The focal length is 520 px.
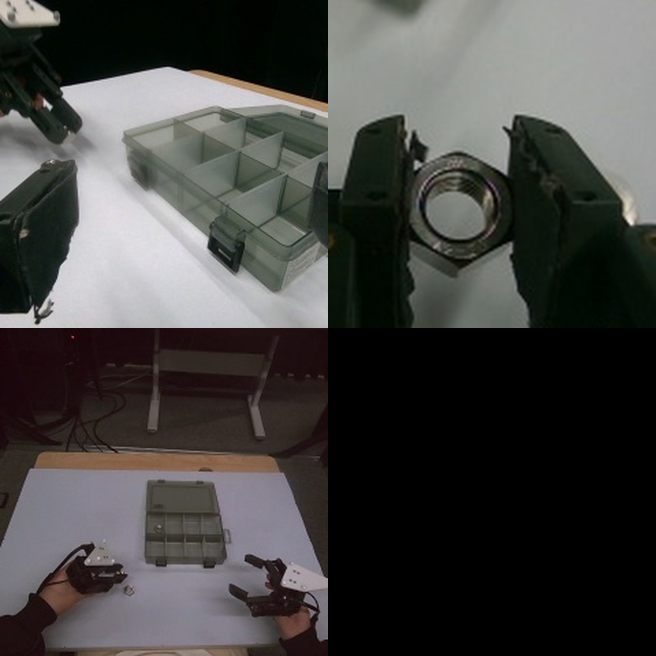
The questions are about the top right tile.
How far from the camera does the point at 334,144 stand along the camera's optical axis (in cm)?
14.1

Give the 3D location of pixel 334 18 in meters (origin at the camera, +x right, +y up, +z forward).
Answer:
(-0.050, 0.046, 0.157)

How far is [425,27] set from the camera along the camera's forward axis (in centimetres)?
16.0

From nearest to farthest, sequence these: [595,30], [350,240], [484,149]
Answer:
[350,240] → [484,149] → [595,30]

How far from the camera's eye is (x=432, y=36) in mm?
159

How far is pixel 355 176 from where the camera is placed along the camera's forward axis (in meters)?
0.081

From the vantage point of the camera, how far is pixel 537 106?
15.5cm

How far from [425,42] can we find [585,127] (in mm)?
54

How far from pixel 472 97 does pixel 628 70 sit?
4.8 centimetres

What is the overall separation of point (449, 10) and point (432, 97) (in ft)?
0.106

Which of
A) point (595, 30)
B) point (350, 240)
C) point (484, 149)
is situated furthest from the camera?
point (595, 30)

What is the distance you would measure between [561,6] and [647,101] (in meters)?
0.041

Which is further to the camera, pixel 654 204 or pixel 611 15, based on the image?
pixel 611 15

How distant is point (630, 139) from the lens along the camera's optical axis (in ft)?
0.507

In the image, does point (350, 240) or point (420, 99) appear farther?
point (420, 99)

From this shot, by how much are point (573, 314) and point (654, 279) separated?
0.019m

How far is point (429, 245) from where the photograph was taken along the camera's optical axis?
0.302ft

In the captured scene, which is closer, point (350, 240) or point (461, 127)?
point (350, 240)

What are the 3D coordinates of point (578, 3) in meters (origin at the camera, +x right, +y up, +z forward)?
(0.027, 0.052, 0.172)

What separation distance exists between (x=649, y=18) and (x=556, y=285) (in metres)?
0.120

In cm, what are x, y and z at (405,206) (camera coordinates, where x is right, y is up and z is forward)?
(-1.5, -0.7, 8.7)

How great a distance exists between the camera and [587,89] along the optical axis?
15.9cm

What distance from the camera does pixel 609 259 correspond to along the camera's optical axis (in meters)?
0.078
